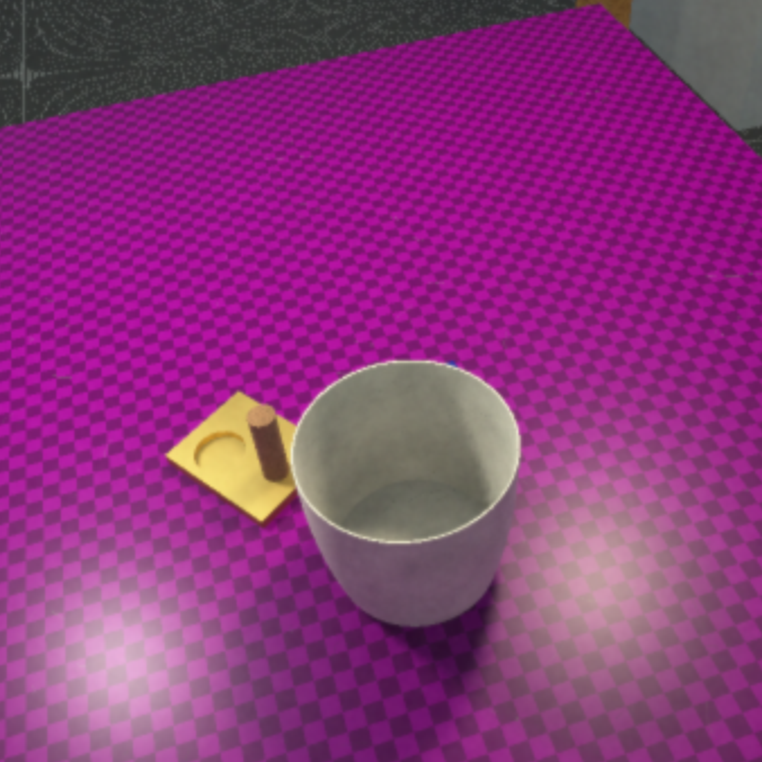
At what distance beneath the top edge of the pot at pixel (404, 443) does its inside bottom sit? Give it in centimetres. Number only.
12.4
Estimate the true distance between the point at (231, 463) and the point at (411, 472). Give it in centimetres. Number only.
15.1
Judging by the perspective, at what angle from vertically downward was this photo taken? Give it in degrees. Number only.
42
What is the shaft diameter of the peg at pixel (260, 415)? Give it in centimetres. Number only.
2.2
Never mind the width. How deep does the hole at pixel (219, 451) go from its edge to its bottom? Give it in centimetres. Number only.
0.7
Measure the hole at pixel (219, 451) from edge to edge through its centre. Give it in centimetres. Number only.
4.3
